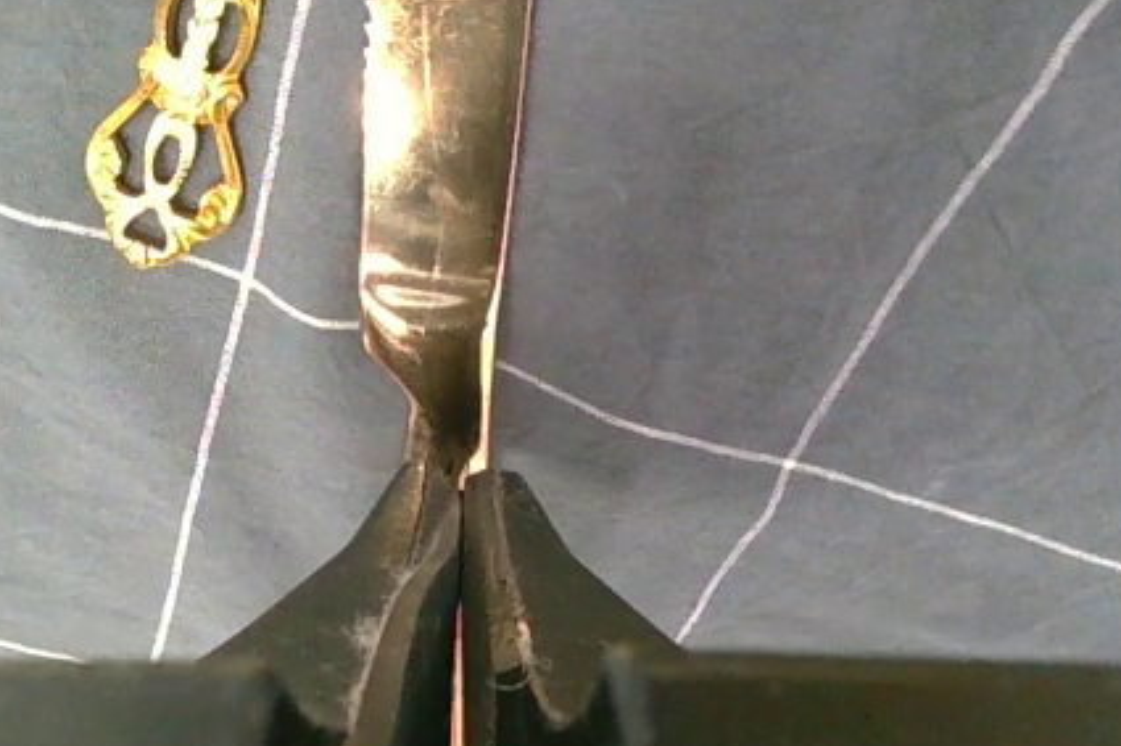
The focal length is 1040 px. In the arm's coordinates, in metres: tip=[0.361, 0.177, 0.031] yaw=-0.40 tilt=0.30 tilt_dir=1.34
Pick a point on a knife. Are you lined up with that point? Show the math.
Knife: pixel (462, 25)
Where the gripper would land: (464, 451)
Gap right in the image ≈ 0.000 m
Gap up in the image ≈ 0.063 m
Image right, in the arm's axes = (cos(yaw), sin(yaw)) = (cos(-0.40), sin(-0.40)) = (0.921, -0.389)
Image up, in the arm's axes = (-sin(yaw), cos(yaw)) = (0.389, 0.921)
Move = gap right × image right + gap up × image up = 0.000 × (0.921, -0.389) + 0.063 × (0.389, 0.921) = (0.025, 0.058) m
Goal = tip + move = (0.361, 0.177) + (0.025, 0.058) = (0.386, 0.235) m
Distance to move = √(0.025² + 0.058²) = 0.063 m
Lined up (within 0.02 m)? 0.063 ≥ 0.02, so no
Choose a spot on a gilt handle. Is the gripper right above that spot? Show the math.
Gilt handle: pixel (199, 48)
Where the gripper would land: (464, 451)
Gap right in the image ≈ -0.033 m
Gap up in the image ≈ 0.059 m
Image right, in the arm's axes = (cos(yaw), sin(yaw)) = (cos(-0.40), sin(-0.40)) = (0.921, -0.389)
Image up, in the arm's axes = (-sin(yaw), cos(yaw)) = (0.389, 0.921)
Move = gap right × image right + gap up × image up = -0.033 × (0.921, -0.389) + 0.059 × (0.389, 0.921) = (-0.007, 0.067) m
Goal = tip + move = (0.361, 0.177) + (-0.007, 0.067) = (0.354, 0.244) m
Distance to move = √((-0.007)² + 0.067²) = 0.067 m
Lined up (within 0.02 m)? 0.067 ≥ 0.02, so no
